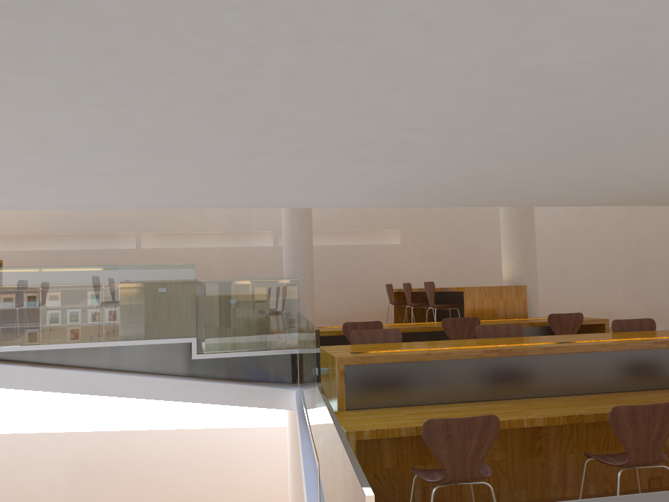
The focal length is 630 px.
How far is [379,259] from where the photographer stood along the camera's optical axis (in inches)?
424

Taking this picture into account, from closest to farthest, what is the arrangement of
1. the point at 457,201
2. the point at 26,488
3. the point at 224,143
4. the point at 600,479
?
the point at 224,143, the point at 457,201, the point at 600,479, the point at 26,488

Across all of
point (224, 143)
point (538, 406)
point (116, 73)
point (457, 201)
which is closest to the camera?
point (116, 73)

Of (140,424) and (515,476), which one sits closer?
(515,476)

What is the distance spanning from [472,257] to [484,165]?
33.0 ft

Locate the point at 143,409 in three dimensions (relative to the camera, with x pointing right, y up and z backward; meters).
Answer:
(-3.07, -2.53, -10.07)

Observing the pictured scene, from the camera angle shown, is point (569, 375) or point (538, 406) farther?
point (569, 375)

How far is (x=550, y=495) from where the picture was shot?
12.5 ft

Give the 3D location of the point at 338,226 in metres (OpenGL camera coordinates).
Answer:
(0.07, 0.42, -10.69)

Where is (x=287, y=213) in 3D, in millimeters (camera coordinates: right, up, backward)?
(-650, 524, -8694)

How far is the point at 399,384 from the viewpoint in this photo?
3.74m

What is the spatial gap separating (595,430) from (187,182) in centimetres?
343

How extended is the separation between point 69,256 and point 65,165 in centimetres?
953

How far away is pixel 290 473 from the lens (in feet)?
28.0

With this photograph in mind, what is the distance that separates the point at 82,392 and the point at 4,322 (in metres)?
1.00

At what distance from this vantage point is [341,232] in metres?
10.9

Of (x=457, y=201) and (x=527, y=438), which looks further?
(x=527, y=438)

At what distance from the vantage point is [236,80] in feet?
2.32

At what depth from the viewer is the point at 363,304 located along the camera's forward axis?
10669 mm

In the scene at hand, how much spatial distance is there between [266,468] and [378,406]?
716 centimetres

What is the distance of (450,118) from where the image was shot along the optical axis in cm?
89

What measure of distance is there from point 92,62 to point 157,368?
20.9 ft

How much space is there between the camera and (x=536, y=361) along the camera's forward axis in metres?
3.89
